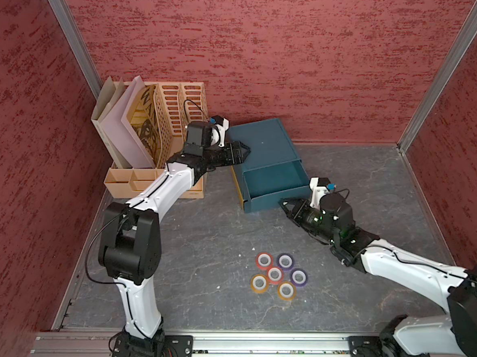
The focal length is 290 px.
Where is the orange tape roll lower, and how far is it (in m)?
(286, 290), 0.860 m
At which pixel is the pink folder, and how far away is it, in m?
(130, 155), 0.998 m
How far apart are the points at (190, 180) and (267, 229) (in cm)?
41.2
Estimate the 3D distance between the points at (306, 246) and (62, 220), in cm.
75.2
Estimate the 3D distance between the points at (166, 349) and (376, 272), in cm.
55.6
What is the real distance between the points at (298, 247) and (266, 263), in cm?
12.1
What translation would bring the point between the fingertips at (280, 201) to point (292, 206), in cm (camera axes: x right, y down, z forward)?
2.9, 1.0, -2.9
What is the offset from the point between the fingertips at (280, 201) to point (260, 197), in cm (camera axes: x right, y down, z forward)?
-5.7, -1.5, -3.0
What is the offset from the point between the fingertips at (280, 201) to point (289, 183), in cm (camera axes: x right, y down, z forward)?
3.7, -4.9, 8.1
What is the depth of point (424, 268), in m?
0.509
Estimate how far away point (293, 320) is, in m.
0.807
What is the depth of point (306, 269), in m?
0.905
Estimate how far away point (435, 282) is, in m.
0.481
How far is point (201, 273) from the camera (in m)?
0.888
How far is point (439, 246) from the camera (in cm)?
97.6
